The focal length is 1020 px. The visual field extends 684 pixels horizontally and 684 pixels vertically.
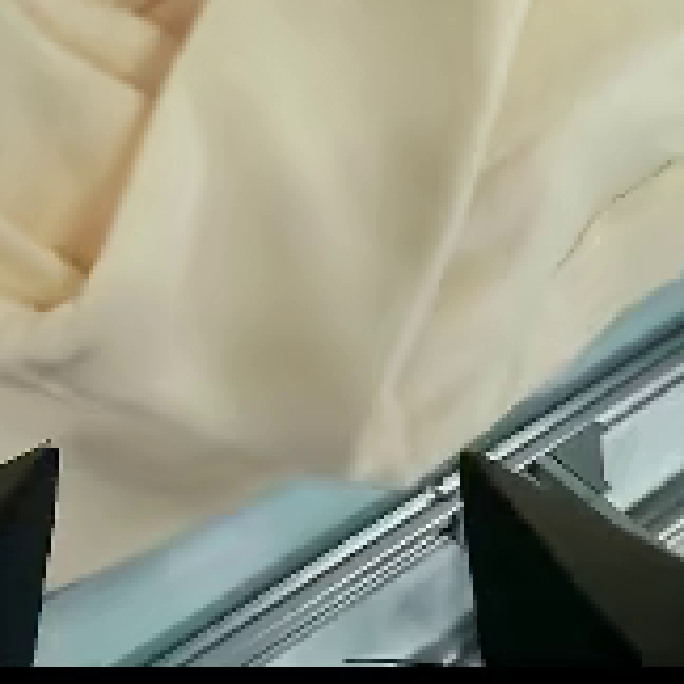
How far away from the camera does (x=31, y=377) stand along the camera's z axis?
26.0 cm

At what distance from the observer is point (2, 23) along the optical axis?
0.716ft

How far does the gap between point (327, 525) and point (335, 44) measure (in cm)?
17.9

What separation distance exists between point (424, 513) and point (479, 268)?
112 millimetres

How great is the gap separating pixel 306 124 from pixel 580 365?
0.194 metres

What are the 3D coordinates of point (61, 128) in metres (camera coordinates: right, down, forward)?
(-0.067, -0.051, 0.238)

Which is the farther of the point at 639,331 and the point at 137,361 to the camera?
the point at 639,331

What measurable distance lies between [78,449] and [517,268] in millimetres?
157

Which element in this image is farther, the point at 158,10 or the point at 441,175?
the point at 441,175

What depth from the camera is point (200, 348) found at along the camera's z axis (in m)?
0.286

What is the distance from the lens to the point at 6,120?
229 mm

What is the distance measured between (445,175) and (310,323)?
60 millimetres

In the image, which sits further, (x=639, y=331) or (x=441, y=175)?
(x=639, y=331)

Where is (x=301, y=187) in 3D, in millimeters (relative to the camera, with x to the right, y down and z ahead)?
(-11, -42, 279)

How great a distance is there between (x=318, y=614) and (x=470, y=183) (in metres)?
0.180

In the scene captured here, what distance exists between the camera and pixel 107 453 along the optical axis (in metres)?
0.290

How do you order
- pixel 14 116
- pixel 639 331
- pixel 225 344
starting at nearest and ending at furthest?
pixel 14 116, pixel 225 344, pixel 639 331

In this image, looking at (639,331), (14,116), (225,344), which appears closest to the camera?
(14,116)

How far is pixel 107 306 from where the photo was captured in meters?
0.258

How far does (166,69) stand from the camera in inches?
9.67

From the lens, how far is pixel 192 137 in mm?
256

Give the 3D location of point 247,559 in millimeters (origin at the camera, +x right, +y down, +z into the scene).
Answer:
(-33, 76, 354)

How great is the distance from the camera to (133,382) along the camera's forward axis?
0.274 m
